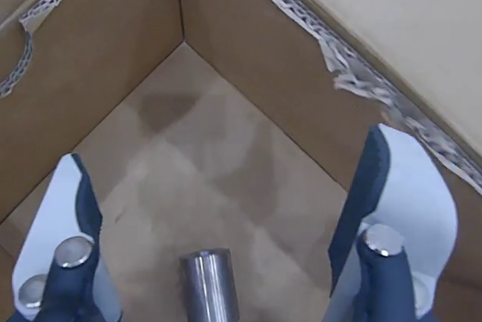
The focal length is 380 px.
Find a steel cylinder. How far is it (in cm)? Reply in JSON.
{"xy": [210, 291], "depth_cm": 25.5}
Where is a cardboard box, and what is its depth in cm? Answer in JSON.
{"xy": [102, 71], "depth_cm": 24.4}
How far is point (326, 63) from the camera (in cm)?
18.2
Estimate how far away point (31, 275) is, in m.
0.088
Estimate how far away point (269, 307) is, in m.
0.289
